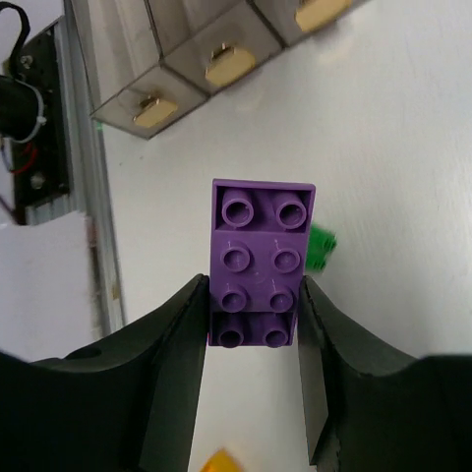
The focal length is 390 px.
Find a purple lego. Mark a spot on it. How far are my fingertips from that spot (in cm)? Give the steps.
Where the fingertips would meet: pixel (254, 284), depth ≈ 14.9 cm
Purple lego: pixel (261, 218), depth ≈ 12.5 cm
Ahead = object depth - fingertip depth = 12.5 - 14.9 = -2.4 cm
Right of the fingertips ≈ 0.3 cm
Down from the fingertips ≈ -2.4 cm
Straight-line distance = √(ahead² + right² + down²) = √((-2.4)² + 0.3² + (-2.4)²) = 3.4 cm
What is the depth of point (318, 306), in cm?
11.0
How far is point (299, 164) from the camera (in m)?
0.299
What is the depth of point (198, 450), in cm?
32.0
